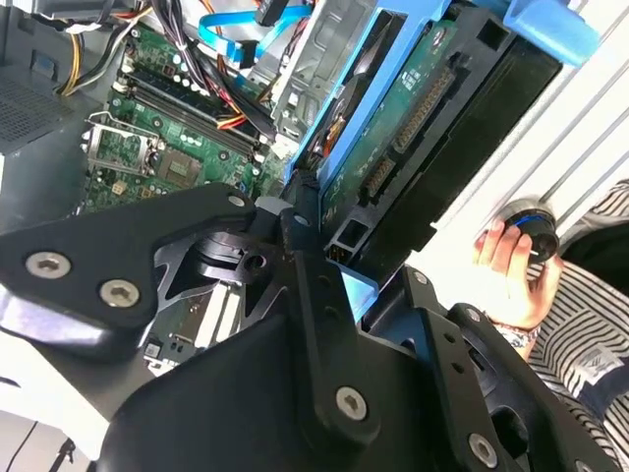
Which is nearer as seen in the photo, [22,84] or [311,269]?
[311,269]

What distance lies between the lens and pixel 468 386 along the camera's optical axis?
79mm

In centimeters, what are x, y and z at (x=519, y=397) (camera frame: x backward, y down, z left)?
(-9.3, 3.9, -5.0)

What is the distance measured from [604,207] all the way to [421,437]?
0.77 m

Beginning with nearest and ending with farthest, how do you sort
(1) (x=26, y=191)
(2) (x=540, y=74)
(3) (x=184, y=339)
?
(2) (x=540, y=74), (1) (x=26, y=191), (3) (x=184, y=339)

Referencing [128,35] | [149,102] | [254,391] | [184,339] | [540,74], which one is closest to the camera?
[254,391]

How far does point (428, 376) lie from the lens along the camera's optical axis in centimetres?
8.2

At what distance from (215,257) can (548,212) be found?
46.0 cm

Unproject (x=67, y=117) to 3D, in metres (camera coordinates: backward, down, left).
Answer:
(-0.358, -0.108, 0.228)

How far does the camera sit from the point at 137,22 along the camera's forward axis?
361 millimetres

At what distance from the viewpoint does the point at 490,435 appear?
7.0 centimetres

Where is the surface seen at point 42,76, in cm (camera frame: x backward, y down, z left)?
(-39.2, -16.1, 27.4)

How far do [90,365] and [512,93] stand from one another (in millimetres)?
103

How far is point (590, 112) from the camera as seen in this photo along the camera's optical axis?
0.41 meters

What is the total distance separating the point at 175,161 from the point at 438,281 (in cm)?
36.6

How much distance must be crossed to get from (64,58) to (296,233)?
405 mm

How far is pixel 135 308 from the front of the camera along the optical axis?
0.07m

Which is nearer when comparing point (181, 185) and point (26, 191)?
point (26, 191)

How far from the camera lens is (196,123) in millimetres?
399

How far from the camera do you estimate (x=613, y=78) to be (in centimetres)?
39.0

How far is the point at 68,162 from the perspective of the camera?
388 millimetres

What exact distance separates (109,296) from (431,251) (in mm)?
478
